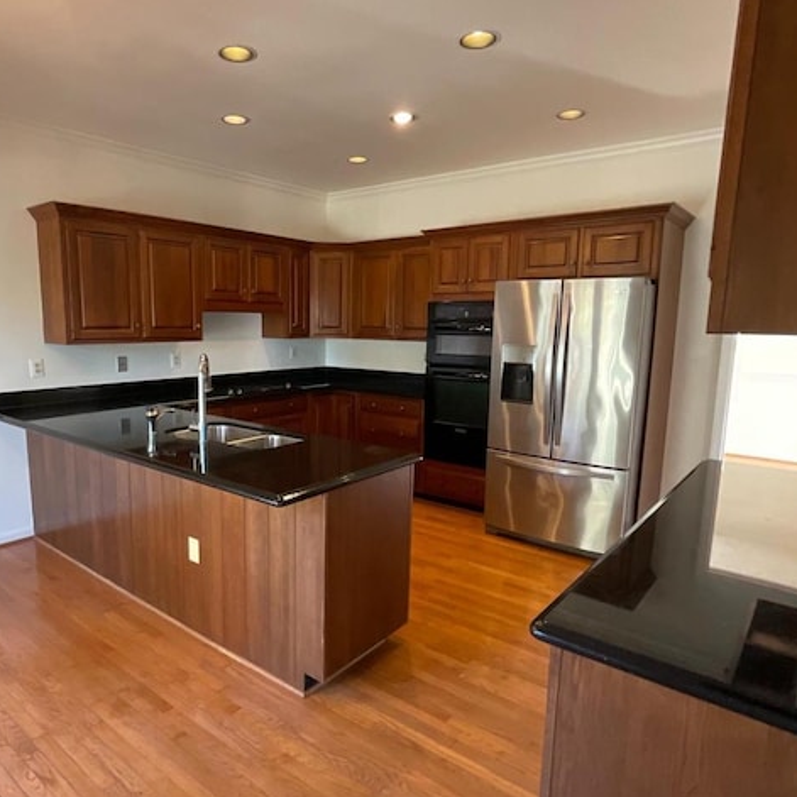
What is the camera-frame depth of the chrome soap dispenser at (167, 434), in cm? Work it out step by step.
Edges: (147, 431), (196, 431)
True span across the line of sight ≈ 26.2 cm
Span in the image = 196 − 147 = 49 px
Focal length ≈ 590 px
Distance from the camera = focal length × true span ÷ span in the image = 590 × 26.2 ÷ 49 = 315.5 cm
